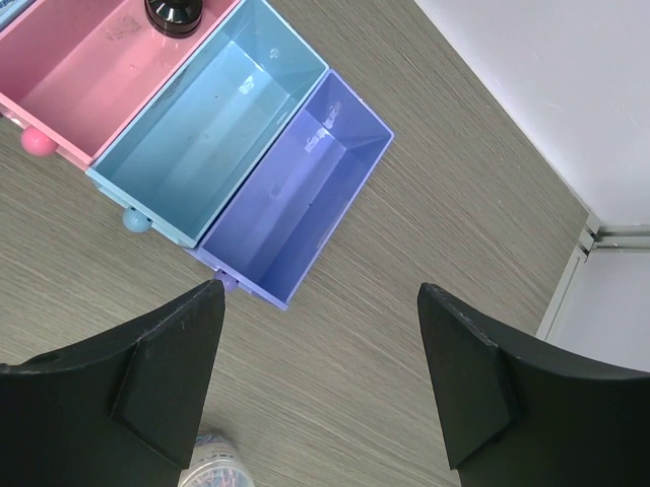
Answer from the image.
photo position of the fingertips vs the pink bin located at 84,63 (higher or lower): lower
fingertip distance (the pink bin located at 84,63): 26.4 centimetres
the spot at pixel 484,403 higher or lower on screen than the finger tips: lower
